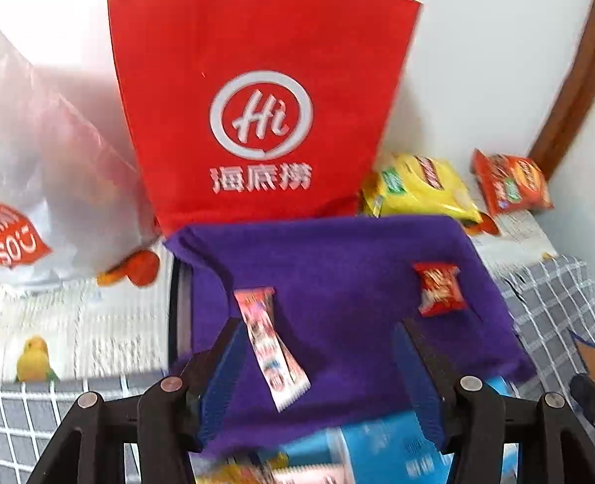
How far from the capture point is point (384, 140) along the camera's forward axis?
1.400 feet

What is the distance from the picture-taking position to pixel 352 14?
0.170m

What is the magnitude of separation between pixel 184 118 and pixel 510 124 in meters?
0.550

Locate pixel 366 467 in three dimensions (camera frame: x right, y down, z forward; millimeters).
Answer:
(44, 153, 160)

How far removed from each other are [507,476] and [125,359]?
39.3 cm

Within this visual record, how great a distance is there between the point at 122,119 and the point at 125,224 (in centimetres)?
13.4

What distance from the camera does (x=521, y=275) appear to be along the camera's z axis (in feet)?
1.102

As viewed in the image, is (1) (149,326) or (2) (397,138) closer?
(1) (149,326)

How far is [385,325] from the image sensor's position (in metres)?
0.290

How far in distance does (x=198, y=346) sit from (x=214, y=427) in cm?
19.6

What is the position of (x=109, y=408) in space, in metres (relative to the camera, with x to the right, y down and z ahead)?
(-0.056, 0.048, 0.066)

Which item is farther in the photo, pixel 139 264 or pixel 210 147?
pixel 139 264

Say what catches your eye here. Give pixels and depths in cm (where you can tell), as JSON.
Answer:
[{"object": "small red snack packet", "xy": [438, 289], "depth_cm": 29.9}, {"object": "pink strawberry snack bar", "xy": [269, 343], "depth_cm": 24.1}, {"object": "purple towel", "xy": [340, 245], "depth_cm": 34.3}, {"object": "white plastic bag", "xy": [5, 151]}, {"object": "red paper bag", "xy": [261, 110], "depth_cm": 23.0}]

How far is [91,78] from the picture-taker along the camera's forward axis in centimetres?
25.6

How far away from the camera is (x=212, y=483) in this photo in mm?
145

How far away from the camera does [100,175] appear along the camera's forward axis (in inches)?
9.61

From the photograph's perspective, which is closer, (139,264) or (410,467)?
(410,467)

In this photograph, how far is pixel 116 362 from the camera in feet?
0.788
